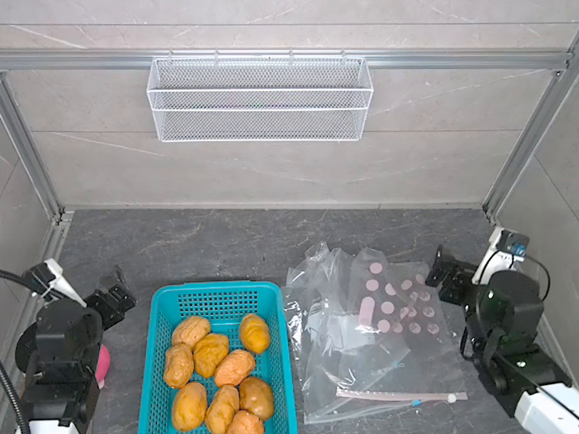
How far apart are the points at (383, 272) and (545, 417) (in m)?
0.505
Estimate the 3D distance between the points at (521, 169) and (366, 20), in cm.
57.6
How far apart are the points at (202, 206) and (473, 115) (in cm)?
70.1
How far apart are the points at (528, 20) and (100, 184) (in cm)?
103.2
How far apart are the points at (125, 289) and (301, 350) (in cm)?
35.9
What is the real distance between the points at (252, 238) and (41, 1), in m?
0.668
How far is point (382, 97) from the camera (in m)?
1.011
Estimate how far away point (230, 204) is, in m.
1.262
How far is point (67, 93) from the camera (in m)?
1.012
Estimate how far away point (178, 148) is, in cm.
111.9
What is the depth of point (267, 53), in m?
0.917
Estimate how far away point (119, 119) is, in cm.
106.0
